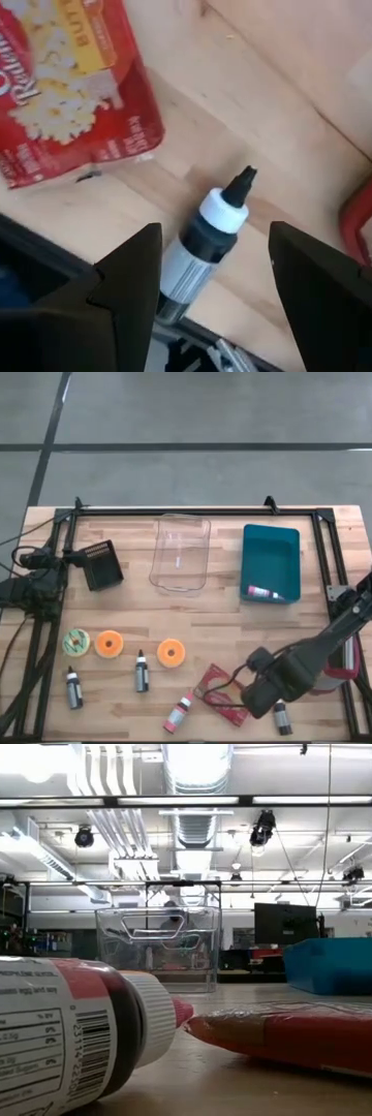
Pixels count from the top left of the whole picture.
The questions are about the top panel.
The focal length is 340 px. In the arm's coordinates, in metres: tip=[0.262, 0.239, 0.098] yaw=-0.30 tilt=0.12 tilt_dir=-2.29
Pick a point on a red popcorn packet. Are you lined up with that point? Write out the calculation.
Red popcorn packet: at (39, 84)
Spot straight below the gripper: (218, 137)
Offset right in the image: about -0.092 m
Offset up in the image: about 0.034 m
Image right, in the arm's axes = (cos(yaw), sin(yaw)) = (cos(-0.30), sin(-0.30)) = (0.955, -0.296)
Image up, in the arm's axes = (-sin(yaw), cos(yaw)) = (0.296, 0.955)
Move = offset right * image right + offset up * image up = -0.092 * (0.955, -0.296) + 0.034 * (0.296, 0.955) = (-0.078, 0.060) m
Target = tip + move = (0.262, 0.239) + (-0.078, 0.060) = (0.184, 0.299) m
Distance to move = sqrt((-0.078)^2 + 0.060^2) = 0.098 m
Lined up (within 0.02 m)? 0.098 >= 0.02, so no
